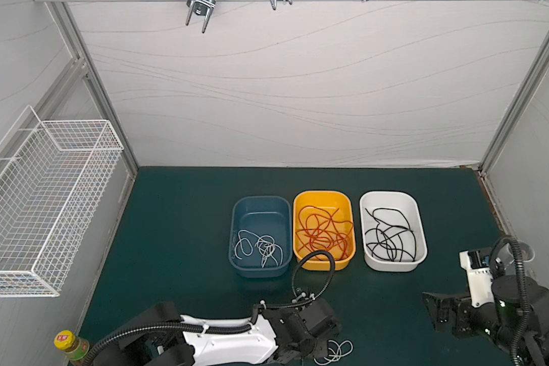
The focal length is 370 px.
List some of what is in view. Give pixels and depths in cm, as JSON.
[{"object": "white wire basket", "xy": [16, 230], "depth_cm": 68.6}, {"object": "white plastic bin", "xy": [394, 239], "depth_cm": 104.8}, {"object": "blue plastic bin", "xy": [261, 227], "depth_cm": 108.2}]
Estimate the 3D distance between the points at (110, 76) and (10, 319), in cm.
63.8
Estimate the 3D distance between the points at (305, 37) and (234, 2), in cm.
18.6
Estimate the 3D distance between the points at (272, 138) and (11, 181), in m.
0.677
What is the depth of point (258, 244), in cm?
101.4
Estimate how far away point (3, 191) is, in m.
0.667
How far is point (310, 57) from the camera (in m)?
0.946
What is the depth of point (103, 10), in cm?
86.9
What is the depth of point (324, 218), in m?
1.102
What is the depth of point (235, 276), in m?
0.981
